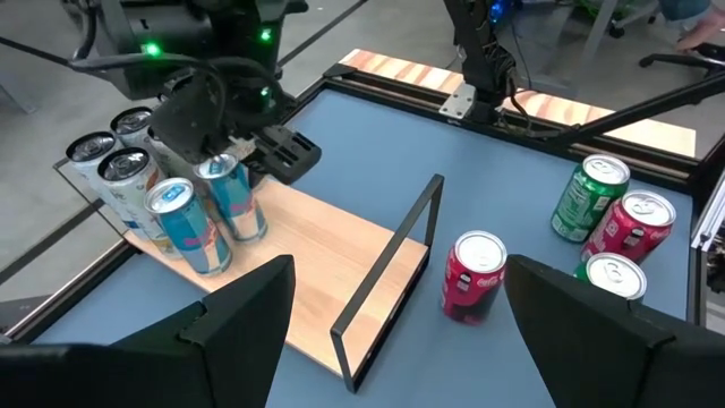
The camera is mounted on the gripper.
**is the gripper right of the silver-blue can near [220, 170]**
yes

**Guess how far the silver-blue can near [220, 170] is from the lens.**
approximately 43.1 centimetres

**Measure the gap from the fingertips to the slim can near [129, 171].**
approximately 40.2 centimetres

**Measure how far the red can near [477, 255] is from the gripper's fingertips.**
approximately 30.8 centimetres

